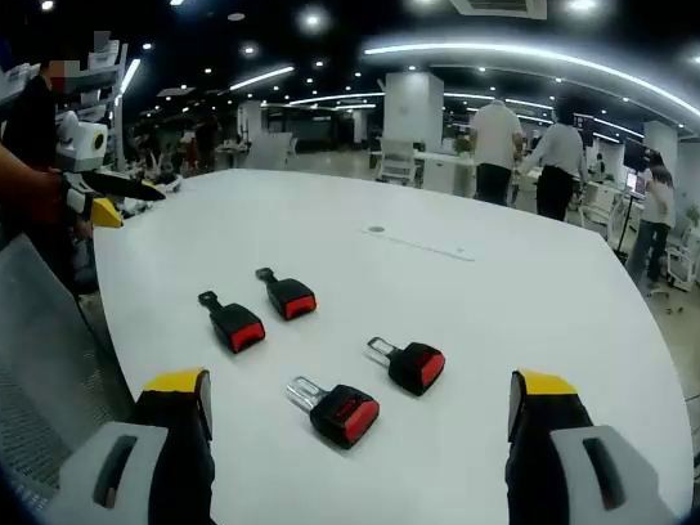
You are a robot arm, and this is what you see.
Q: Which is nearest the camera out of the spot at pixel (255, 279) and the spot at pixel (250, 454)? Tell me briefly.
A: The spot at pixel (250, 454) is in front.
Q: Okay, the spot at pixel (317, 317) versus the spot at pixel (174, 79): which one's closer to the camera? Tell me briefly.
A: The spot at pixel (317, 317) is in front.
Q: What distance separates the spot at pixel (299, 461) from the spot at pixel (232, 418)? No need to be exact. Tell me briefly.
A: 3 in
